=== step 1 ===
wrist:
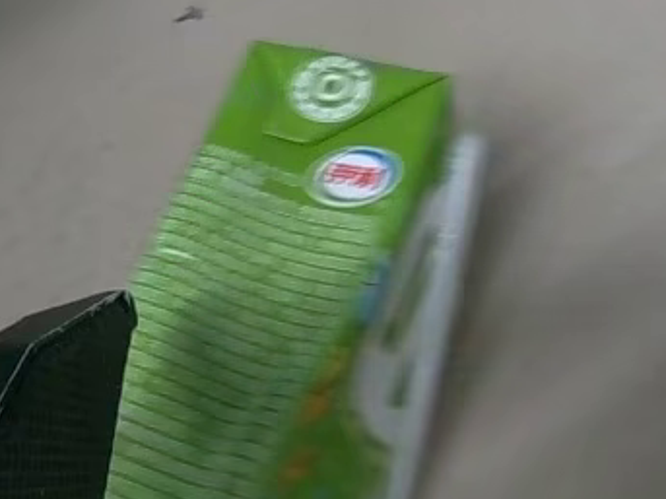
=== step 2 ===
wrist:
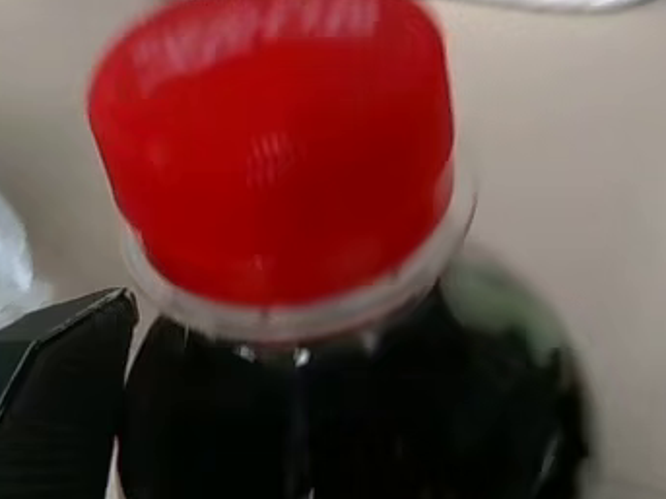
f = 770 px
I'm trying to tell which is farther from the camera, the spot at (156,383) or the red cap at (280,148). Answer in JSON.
{"result": "spot at (156,383)"}

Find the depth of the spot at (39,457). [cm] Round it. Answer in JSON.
{"result_cm": 7}

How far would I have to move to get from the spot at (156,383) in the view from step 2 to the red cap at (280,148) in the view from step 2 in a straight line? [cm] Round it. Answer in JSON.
{"result_cm": 4}

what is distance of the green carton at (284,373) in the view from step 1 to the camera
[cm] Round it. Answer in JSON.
{"result_cm": 11}

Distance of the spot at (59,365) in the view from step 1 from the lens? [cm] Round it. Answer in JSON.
{"result_cm": 8}

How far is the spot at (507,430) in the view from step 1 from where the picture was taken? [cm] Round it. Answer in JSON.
{"result_cm": 14}

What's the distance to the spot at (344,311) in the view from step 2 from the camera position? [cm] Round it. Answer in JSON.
{"result_cm": 6}

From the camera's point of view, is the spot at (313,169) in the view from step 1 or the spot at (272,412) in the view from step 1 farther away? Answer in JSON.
{"result": "spot at (313,169) in the view from step 1"}

